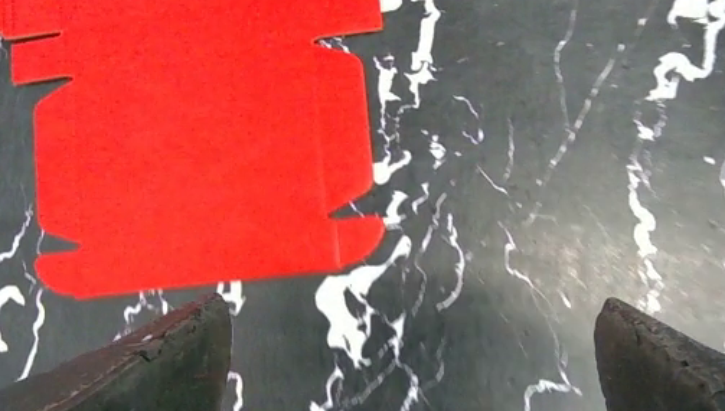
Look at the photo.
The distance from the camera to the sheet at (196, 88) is 29.7 cm.
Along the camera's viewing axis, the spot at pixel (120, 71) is 30.7 cm out.
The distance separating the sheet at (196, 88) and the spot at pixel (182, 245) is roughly 7.2 cm.
